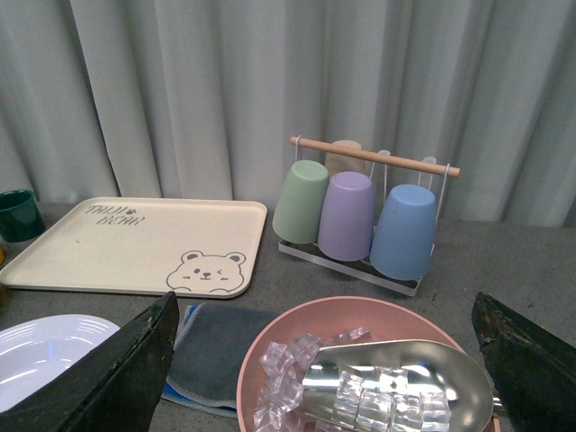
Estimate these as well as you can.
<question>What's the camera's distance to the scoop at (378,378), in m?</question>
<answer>0.293</answer>
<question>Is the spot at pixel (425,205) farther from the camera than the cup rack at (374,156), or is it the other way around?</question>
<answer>cup rack at (374,156)</answer>
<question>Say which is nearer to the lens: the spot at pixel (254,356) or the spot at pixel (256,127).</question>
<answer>spot at pixel (254,356)</answer>
